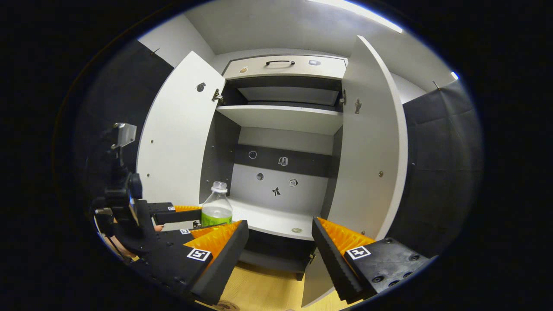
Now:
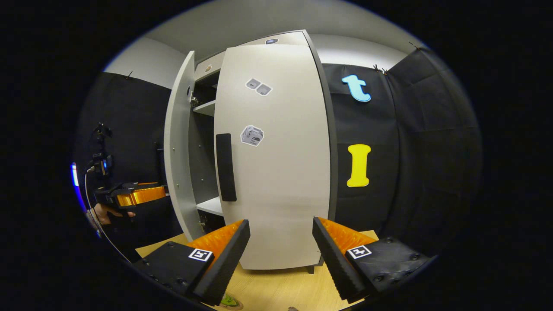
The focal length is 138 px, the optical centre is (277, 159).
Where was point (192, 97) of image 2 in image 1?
[220, 96]
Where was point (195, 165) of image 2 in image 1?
[205, 165]
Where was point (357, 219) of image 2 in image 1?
hidden
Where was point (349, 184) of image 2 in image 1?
hidden
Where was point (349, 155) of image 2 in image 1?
hidden
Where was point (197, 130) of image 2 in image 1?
[214, 130]
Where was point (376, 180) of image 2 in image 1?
hidden
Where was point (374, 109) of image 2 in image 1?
hidden
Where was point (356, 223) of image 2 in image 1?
hidden
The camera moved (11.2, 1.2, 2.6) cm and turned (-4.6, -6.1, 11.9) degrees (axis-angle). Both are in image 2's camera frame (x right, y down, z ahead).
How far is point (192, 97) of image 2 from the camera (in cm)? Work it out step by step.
Same point in image 1: (220, 96)
Lens distortion: too large to triangulate
Estimated depth ≈ 44.3 cm
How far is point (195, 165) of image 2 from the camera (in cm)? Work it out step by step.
Same point in image 1: (205, 165)
Lens distortion: too large to triangulate
Estimated depth ≈ 48.9 cm
